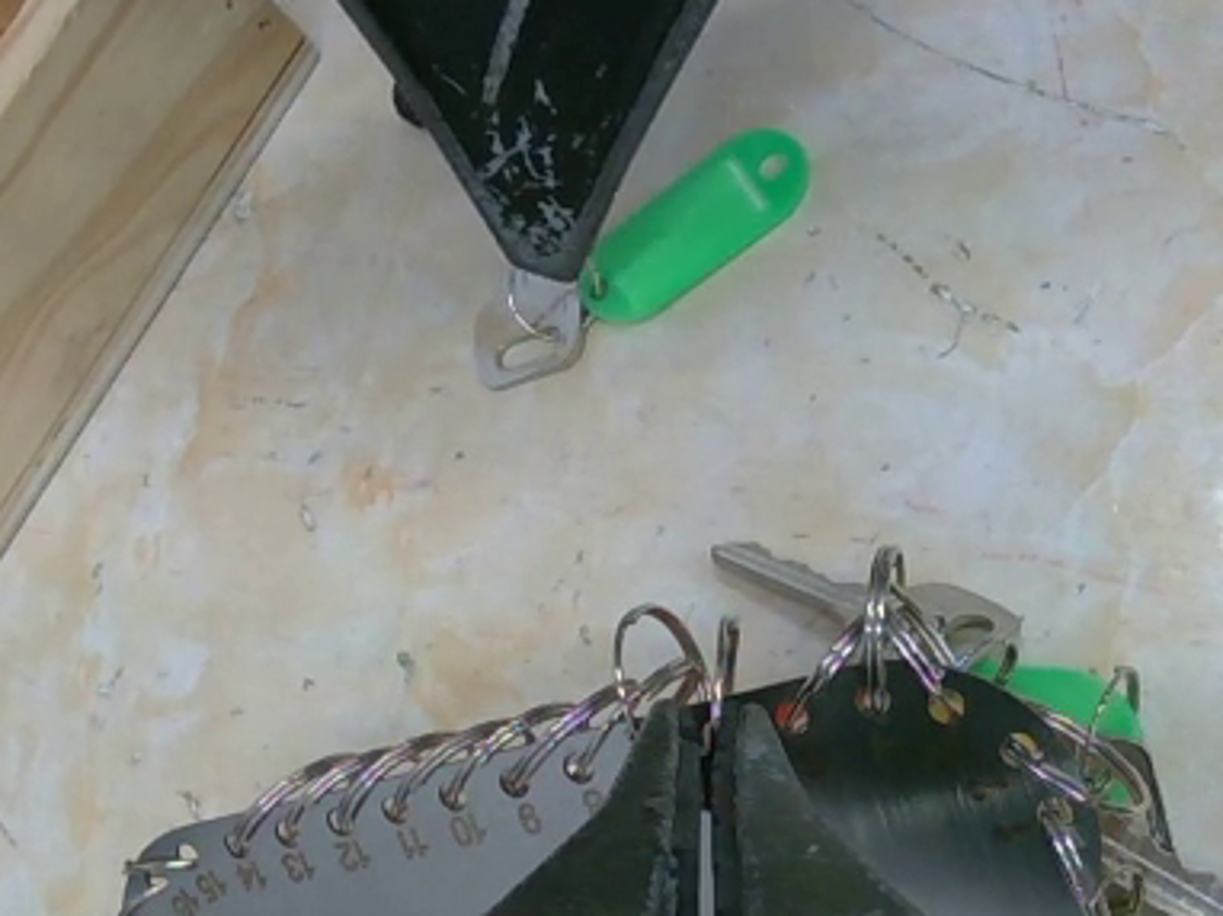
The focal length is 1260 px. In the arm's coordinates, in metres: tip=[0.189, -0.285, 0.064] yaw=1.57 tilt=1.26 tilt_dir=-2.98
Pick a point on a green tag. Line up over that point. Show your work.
Green tag: pixel (744, 190)
Going straight down, the gripper lands at: (863, 803)
Gap right in the picture ≈ -0.015 m
Gap up in the picture ≈ 0.111 m
Picture right, in the arm's axes = (cos(yaw), sin(yaw)) = (cos(1.57), sin(1.57)) = (0.001, 1.000)
Picture up, in the arm's axes = (-sin(yaw), cos(yaw)) = (-1.000, 0.001)
Move = gap right × picture right + gap up × picture up = -0.015 × (0.001, 1.000) + 0.111 × (-1.000, 0.001) = (-0.111, -0.015) m
New position = tip + move = (0.189, -0.285) + (-0.111, -0.015) = (0.078, -0.300) m
Distance to move = √((-0.111)² + (-0.015)²) = 0.112 m
Already lined up (within 0.02 m)? 0.112 ≥ 0.02, so no
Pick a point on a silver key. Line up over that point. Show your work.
Silver key: pixel (1192, 898)
Going straight down, the gripper lands at: (863, 803)
Gap right in the picture ≈ 0.048 m
Gap up in the picture ≈ -0.017 m
Picture right, in the arm's axes = (cos(yaw), sin(yaw)) = (cos(1.57), sin(1.57)) = (0.001, 1.000)
Picture up, in the arm's axes = (-sin(yaw), cos(yaw)) = (-1.000, 0.001)
Move = gap right × picture right + gap up × picture up = 0.048 × (0.001, 1.000) + (-0.017) × (-1.000, 0.001) = (0.017, 0.048) m
New position = tip + move = (0.189, -0.285) + (0.017, 0.048) = (0.206, -0.237) m
Distance to move = √(0.017² + 0.048²) = 0.051 m
Already lined up (within 0.02 m)? 0.051 ≥ 0.02, so no
